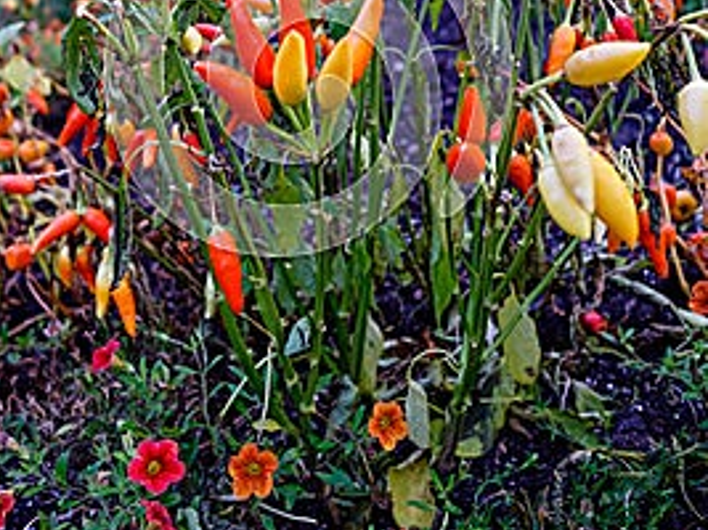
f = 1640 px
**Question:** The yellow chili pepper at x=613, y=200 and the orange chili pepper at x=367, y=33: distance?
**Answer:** Close to 0.147 m.

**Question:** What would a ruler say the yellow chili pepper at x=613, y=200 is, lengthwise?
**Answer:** I'd guess 0.041 m.

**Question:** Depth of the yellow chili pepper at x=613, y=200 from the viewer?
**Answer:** It's about 0.681 m away.

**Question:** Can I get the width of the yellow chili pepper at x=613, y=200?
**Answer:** Something like 0.017 m.

